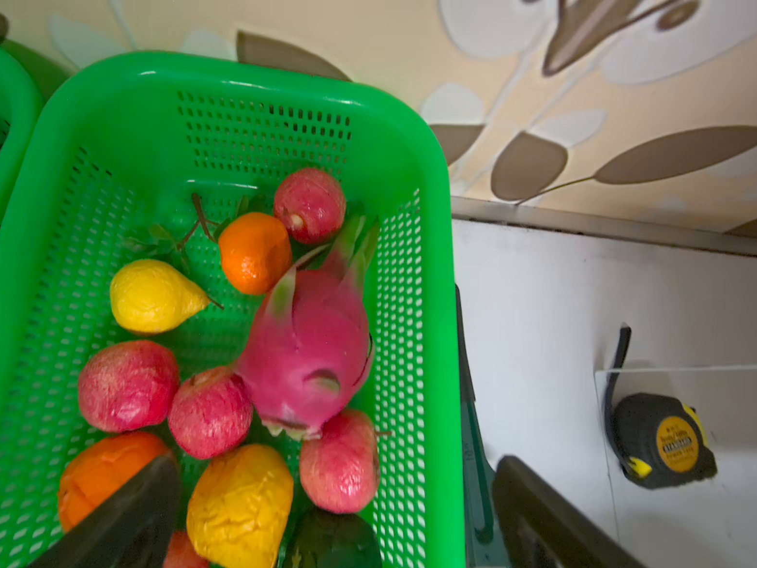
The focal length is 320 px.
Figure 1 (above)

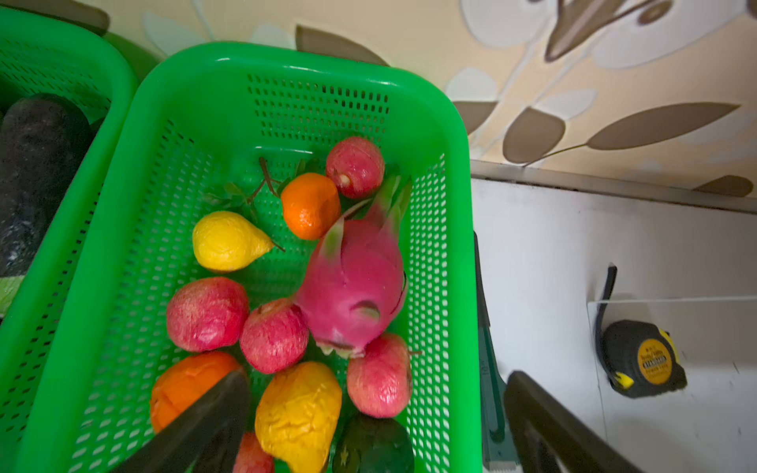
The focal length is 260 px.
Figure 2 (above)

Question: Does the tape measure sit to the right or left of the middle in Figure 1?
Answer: right

